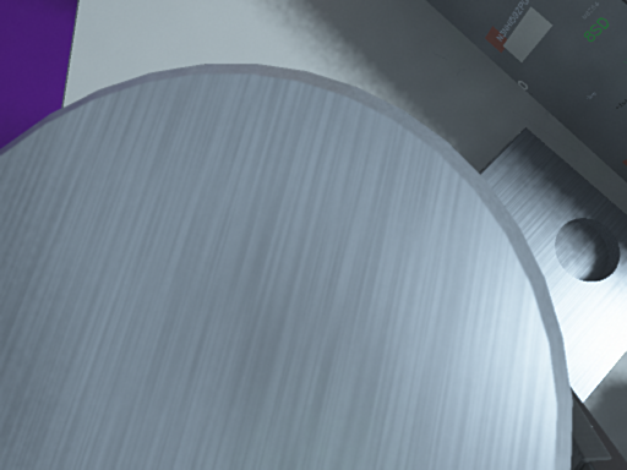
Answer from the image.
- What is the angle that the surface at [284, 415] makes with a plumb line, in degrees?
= 90
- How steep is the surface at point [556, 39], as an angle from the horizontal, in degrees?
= 90
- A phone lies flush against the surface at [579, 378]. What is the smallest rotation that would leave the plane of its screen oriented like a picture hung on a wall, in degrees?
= 90
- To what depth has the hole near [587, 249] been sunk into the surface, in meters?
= 0.006
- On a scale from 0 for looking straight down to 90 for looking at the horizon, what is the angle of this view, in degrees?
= 12
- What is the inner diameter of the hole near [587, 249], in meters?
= 0.022
